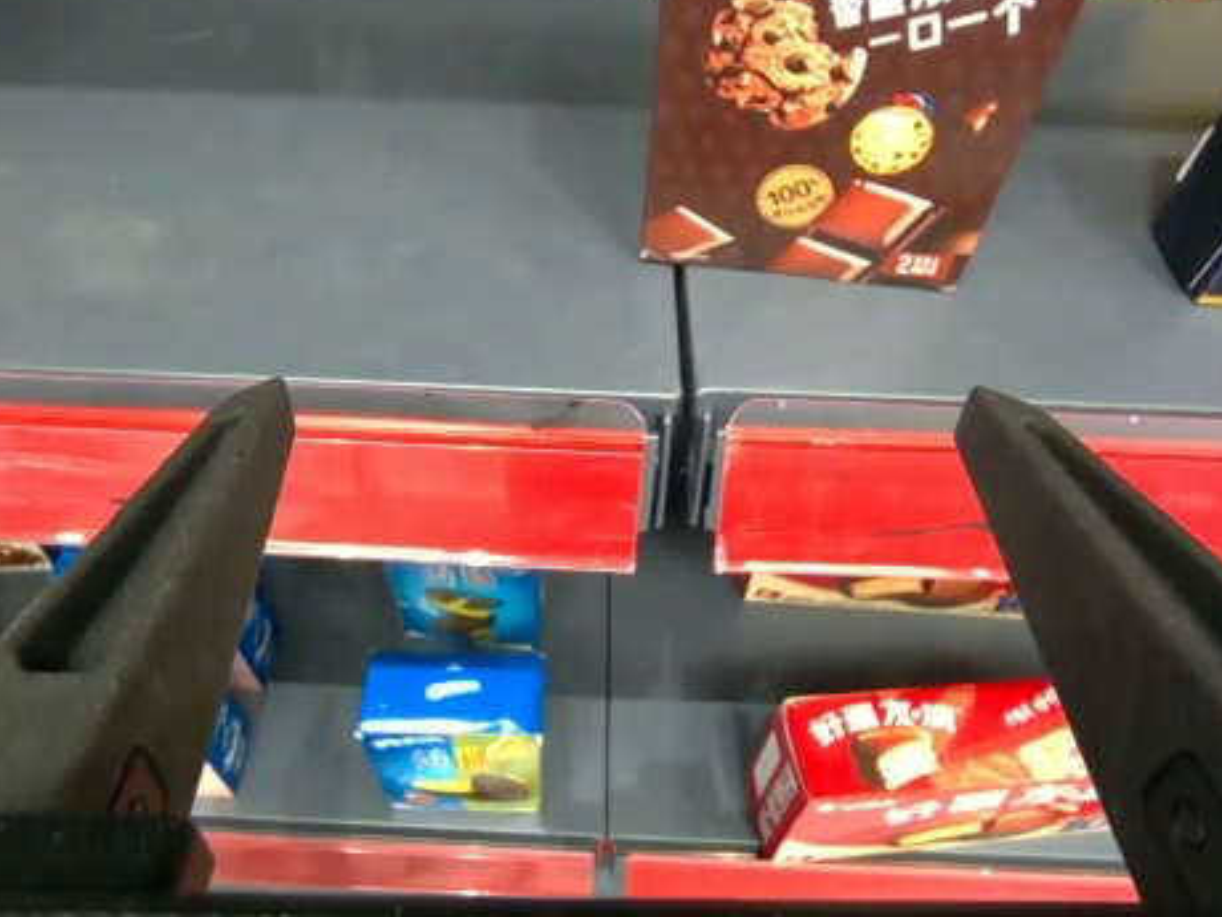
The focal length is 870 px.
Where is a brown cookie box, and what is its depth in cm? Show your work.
Position in the image: (854, 107)
Opposite edges: (654, 99), (1030, 126)
Apparent size = sqrt((1030 - 654)**2 + (126 - 99)**2) = 377 px
Actual size ~ 8.8 cm
Distance = focal length * actual size / apparent size = 870 * 8.8 / 377 = 20.3 cm
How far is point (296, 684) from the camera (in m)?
0.595
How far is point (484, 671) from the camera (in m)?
0.464
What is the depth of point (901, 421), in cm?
21.4
